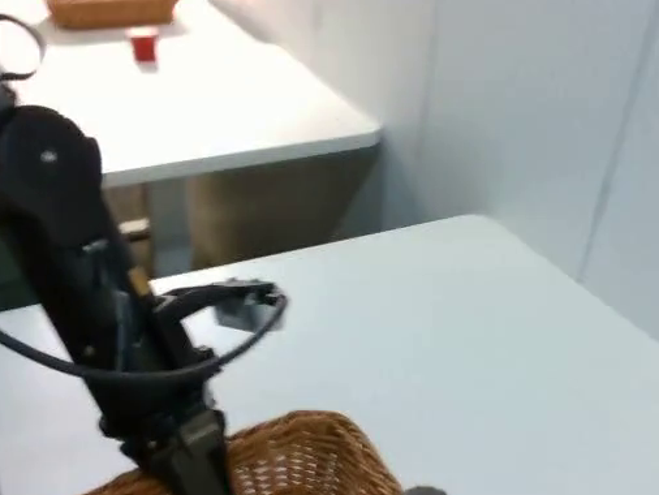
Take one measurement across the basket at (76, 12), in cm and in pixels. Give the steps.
Physical span ≈ 24.6 cm
Opposite edges: (51, 11), (172, 11)
Span in pixels = 172 − 51 = 121 px
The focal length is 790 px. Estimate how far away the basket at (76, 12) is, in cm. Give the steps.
Depth = focal length × physical span ÷ span in pixels = 790 × 24.6 ÷ 121 = 160.6 cm
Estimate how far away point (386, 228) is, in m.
1.40
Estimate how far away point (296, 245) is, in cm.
151.7
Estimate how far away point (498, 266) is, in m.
1.04
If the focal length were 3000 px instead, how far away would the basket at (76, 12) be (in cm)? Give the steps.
Depth = focal length × physical span ÷ span in pixels = 3000 × 24.6 ÷ 121 = 609.9 cm
